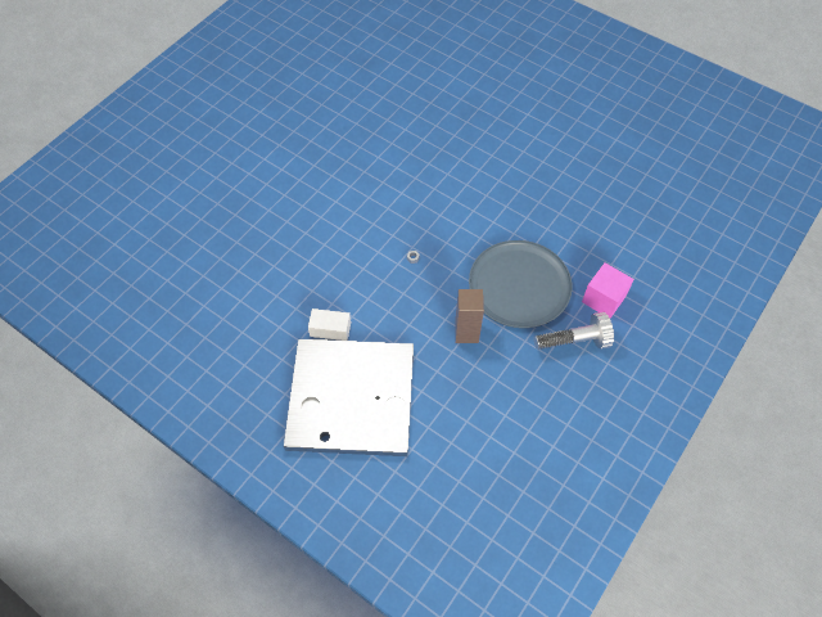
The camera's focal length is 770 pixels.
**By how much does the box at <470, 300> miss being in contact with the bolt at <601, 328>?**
~7 cm

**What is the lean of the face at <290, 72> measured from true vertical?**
~90 degrees

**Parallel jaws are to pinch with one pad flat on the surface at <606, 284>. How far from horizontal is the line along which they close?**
~90 degrees

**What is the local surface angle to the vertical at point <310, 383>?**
~90 degrees

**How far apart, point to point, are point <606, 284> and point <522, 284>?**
~12 cm

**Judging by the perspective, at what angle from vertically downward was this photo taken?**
~30 degrees

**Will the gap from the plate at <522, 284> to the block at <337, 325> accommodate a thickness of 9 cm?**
yep

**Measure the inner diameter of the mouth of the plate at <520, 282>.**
~14 cm

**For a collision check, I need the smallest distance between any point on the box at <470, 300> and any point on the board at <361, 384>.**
~6 cm

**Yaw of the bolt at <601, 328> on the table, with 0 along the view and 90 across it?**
~78 degrees

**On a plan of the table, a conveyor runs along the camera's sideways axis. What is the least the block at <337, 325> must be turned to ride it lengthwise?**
~8 degrees

